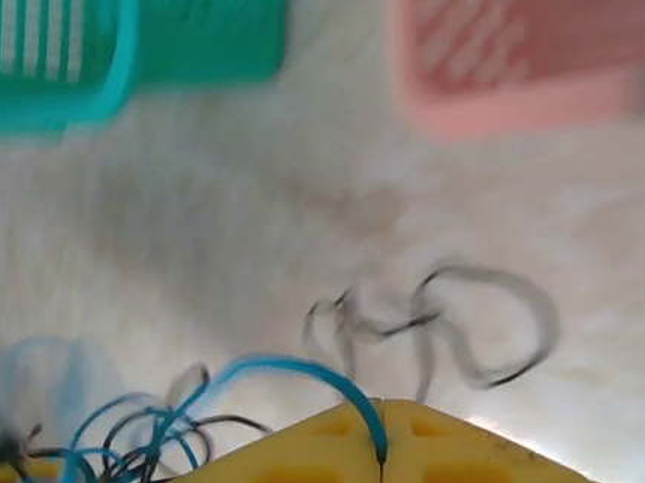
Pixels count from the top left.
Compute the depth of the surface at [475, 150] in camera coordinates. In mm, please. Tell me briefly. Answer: 236 millimeters from the camera.
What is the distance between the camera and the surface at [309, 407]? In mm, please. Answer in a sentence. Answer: It's roughly 305 millimeters from the lens.
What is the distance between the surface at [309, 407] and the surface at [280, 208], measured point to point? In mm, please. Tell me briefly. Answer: Straight line: 103 millimeters.
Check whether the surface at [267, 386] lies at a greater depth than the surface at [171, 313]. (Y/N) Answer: N
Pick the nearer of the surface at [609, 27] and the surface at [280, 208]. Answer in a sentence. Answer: The surface at [609, 27] is closest.
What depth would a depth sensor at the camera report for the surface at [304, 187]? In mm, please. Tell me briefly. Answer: About 303 millimeters from the camera.
